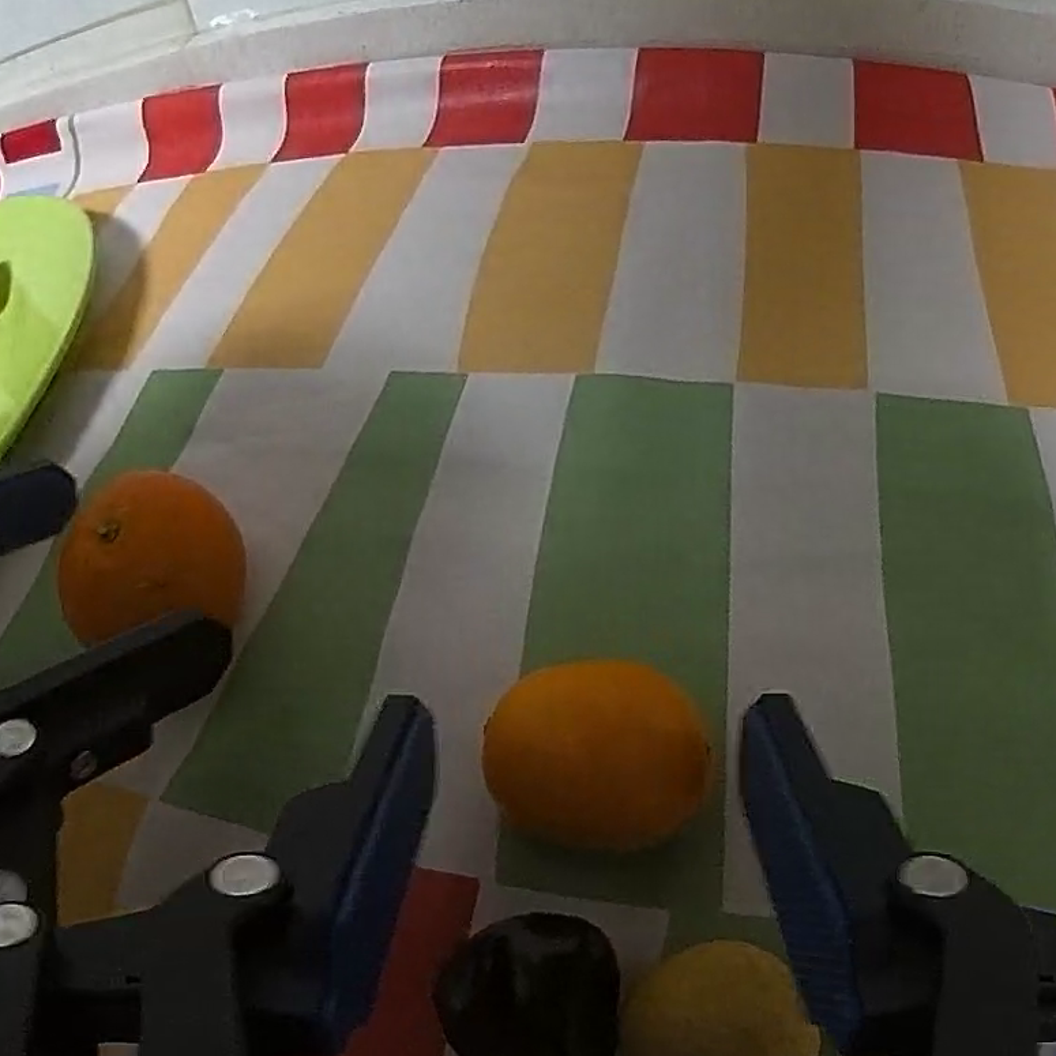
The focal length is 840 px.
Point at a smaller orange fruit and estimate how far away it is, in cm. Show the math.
Pixel: (596, 754)
Endpoints: (481, 756), (713, 756)
Apparent span = 713 - 481 = 232 px
Physical span ≈ 3.5 cm
Depth = focal length * physical span / apparent span = 840 * 3.5 / 232 = 12.7 cm
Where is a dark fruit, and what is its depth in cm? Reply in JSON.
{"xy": [528, 1002], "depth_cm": 9.9}
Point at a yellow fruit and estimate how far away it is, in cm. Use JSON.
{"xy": [721, 1026], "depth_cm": 9.4}
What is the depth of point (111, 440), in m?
0.203
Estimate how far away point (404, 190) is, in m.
0.256
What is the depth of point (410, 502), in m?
0.179
